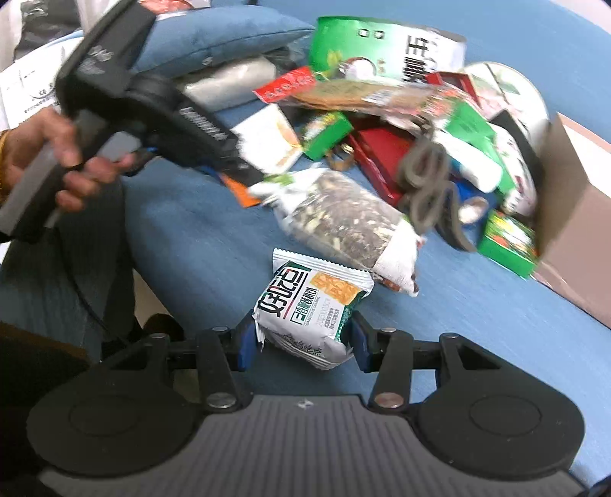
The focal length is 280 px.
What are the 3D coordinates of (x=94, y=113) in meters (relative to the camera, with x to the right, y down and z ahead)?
(-0.131, -0.086, 0.121)

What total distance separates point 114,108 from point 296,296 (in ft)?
0.481

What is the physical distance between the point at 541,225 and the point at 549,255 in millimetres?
51

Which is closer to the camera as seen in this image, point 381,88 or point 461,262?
point 461,262

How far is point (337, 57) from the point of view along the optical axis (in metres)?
0.438

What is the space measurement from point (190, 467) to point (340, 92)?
0.346 m

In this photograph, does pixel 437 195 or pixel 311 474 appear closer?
pixel 311 474

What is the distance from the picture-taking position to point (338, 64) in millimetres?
443

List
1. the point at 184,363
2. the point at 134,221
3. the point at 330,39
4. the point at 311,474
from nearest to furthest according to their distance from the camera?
the point at 311,474 → the point at 184,363 → the point at 134,221 → the point at 330,39

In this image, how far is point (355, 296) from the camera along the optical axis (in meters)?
0.131

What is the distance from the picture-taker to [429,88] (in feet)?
0.799

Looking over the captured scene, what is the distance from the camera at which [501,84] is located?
30.5cm

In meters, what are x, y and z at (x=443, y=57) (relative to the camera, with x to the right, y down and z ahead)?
(0.218, -0.318, 0.342)

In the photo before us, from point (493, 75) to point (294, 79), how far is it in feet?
1.033

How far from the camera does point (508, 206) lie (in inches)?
8.70

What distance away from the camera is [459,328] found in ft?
0.552

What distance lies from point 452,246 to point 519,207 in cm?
10.0

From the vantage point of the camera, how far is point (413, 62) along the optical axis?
37.4 cm

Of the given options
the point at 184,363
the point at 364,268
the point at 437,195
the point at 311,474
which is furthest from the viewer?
the point at 437,195

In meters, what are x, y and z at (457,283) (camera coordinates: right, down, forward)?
(0.114, 0.023, 0.196)

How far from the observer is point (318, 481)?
3.6cm

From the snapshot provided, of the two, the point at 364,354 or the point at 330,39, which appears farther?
the point at 330,39

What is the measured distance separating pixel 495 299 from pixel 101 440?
0.239 m
